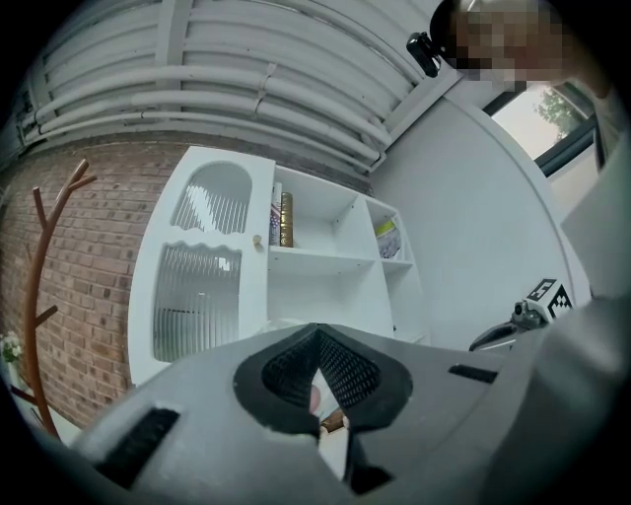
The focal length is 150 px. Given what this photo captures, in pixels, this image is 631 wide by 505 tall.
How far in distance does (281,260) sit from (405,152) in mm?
1465

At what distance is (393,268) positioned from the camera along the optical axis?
680 millimetres

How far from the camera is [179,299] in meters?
0.23

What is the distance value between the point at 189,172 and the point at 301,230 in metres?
0.51

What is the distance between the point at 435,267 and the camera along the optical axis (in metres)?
0.84

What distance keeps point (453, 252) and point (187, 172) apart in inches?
52.37

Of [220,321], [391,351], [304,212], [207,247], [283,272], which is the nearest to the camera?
[391,351]

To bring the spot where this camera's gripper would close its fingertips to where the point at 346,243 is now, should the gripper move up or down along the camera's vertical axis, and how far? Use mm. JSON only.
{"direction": "up", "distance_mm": 100}

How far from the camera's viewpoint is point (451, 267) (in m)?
0.75

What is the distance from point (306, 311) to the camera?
59.0cm

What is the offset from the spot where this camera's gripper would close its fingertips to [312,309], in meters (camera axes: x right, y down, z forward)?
(-0.022, 0.186, 0.495)

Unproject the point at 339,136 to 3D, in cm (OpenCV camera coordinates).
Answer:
(17.5, -83.7, 90.3)

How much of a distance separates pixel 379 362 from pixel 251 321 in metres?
0.28

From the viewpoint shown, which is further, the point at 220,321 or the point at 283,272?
the point at 283,272

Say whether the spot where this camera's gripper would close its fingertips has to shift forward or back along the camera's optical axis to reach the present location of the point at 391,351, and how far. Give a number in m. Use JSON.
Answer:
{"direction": "back", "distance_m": 0.048}

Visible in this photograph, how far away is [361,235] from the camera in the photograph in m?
0.62

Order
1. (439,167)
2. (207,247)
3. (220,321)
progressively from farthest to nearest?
(439,167), (207,247), (220,321)

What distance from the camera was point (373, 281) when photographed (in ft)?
1.76

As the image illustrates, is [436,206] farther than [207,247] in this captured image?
Yes

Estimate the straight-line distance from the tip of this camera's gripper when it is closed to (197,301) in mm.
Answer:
284

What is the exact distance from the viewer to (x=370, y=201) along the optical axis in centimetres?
66.7

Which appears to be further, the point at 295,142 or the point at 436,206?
the point at 295,142

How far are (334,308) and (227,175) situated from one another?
65.9cm

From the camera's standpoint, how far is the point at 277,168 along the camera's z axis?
483 mm

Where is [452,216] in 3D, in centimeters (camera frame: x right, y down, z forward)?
(90.3, -24.0, 76.4)

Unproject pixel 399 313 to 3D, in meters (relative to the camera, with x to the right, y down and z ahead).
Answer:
(0.436, 0.313, 0.677)

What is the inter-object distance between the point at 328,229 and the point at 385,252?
1.103ft
